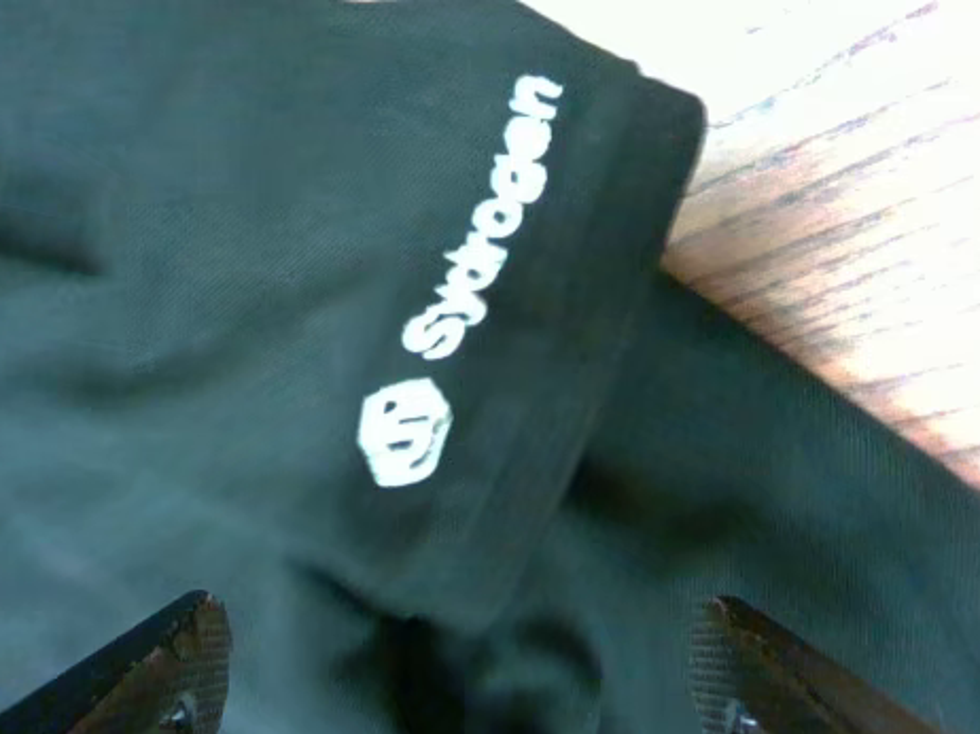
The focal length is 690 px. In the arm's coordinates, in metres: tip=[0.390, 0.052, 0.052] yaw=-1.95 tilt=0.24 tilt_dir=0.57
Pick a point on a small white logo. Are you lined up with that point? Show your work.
Small white logo: pixel (406, 412)
Spot straight below the gripper: (508, 474)
Error right in the picture ≈ -0.022 m
Error up in the picture ≈ 0.012 m
Picture right, in the arm's axes = (cos(yaw), sin(yaw)) = (cos(-1.95), sin(-1.95)) = (-0.370, -0.929)
Picture up, in the arm's axes = (-sin(yaw), cos(yaw)) = (0.929, -0.370)
Move = error right × picture right + error up × picture up = -0.022 × (-0.370, -0.929) + 0.012 × (0.929, -0.370) = (0.019, 0.016) m
Target = tip + move = (0.390, 0.052) + (0.019, 0.016) = (0.409, 0.068) m
Distance to move = √(0.019² + 0.016²) = 0.025 m
Lined up (within 0.02 m)? 0.025 ≥ 0.02, so no
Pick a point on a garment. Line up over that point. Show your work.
Garment: pixel (198, 232)
Spot straight below the gripper: (508, 474)
Error right in the picture ≈ -0.071 m
Error up in the picture ≈ 0.047 m
Picture right, in the arm's axes = (cos(yaw), sin(yaw)) = (cos(-1.95), sin(-1.95)) = (-0.370, -0.929)
Picture up, in the arm's axes = (-sin(yaw), cos(yaw)) = (0.929, -0.370)
Move = error right × picture right + error up × picture up = -0.071 × (-0.370, -0.929) + 0.047 × (0.929, -0.370) = (0.070, 0.049) m
Target = tip + move = (0.390, 0.052) + (0.070, 0.049) = (0.460, 0.101) m
Distance to move = √(0.070² + 0.049²) = 0.085 m
Lined up before moving (within 0.02 m)? 0.085 ≥ 0.02, so no
